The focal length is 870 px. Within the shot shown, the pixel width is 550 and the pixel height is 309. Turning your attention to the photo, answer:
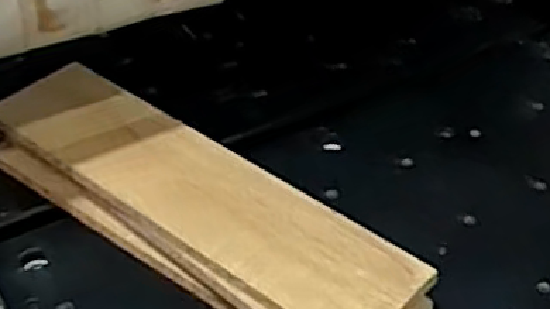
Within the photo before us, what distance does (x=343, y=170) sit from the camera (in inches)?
29.36

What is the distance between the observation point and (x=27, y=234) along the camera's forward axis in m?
0.68

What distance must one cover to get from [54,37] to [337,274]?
0.809ft

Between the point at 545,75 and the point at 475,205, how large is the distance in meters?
0.20

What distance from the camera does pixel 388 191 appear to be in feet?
2.34

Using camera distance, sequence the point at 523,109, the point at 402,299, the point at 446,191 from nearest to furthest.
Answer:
the point at 402,299 < the point at 446,191 < the point at 523,109

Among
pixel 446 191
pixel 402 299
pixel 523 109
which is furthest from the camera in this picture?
pixel 523 109

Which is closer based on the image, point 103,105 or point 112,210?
point 112,210

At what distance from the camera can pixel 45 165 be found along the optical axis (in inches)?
27.73

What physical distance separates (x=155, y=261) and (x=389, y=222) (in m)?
0.18

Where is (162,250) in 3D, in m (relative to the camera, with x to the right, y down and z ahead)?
(-0.081, 0.069, 0.634)

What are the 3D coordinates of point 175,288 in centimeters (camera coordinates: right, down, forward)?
(-7.3, 9.9, 64.7)

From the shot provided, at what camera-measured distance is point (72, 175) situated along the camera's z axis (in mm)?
668

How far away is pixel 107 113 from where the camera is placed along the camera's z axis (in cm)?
71.9

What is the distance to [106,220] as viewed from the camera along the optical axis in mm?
675

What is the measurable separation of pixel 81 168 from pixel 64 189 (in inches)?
1.82

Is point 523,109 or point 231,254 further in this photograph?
point 523,109

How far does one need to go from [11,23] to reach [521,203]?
41.0cm

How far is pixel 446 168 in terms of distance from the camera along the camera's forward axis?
29.09 inches

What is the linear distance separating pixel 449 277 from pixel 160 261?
21.3 centimetres

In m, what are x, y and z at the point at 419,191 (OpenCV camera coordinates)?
(0.119, 0.030, 0.711)

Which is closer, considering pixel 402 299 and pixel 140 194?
pixel 402 299

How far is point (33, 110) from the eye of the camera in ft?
2.37
